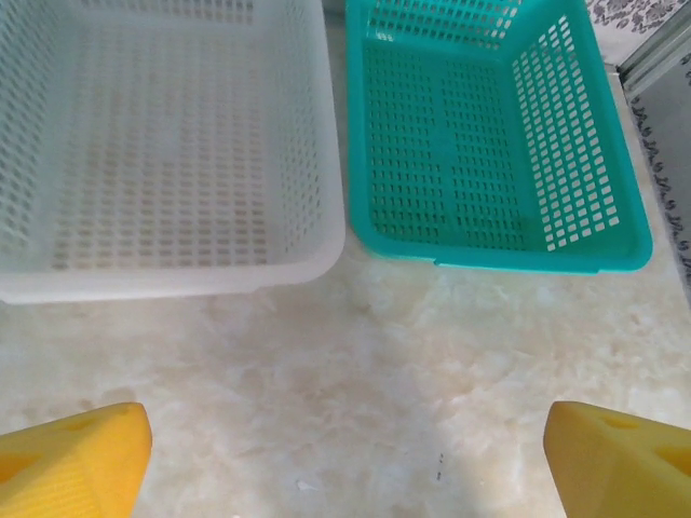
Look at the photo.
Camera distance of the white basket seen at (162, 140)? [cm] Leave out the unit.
39.3
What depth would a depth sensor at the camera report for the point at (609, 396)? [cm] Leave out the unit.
41.6
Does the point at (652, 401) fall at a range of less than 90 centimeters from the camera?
Yes.
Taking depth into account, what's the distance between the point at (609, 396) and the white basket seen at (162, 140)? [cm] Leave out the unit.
49.7
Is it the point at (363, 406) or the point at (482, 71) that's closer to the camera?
point at (363, 406)
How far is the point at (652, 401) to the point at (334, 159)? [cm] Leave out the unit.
40.1
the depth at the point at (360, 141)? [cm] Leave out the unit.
32.3
